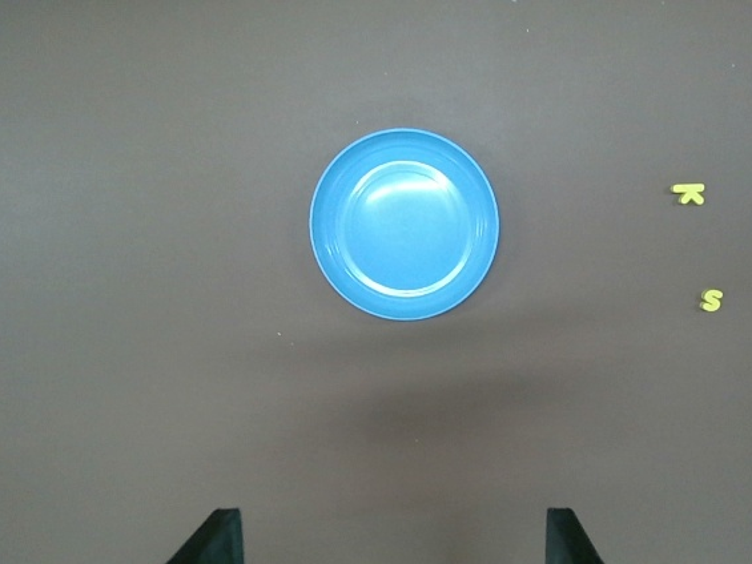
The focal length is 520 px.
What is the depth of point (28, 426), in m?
0.612
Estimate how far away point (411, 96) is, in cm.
53.4
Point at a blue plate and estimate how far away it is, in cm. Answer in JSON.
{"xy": [405, 212], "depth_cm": 55.1}
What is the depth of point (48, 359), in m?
0.595
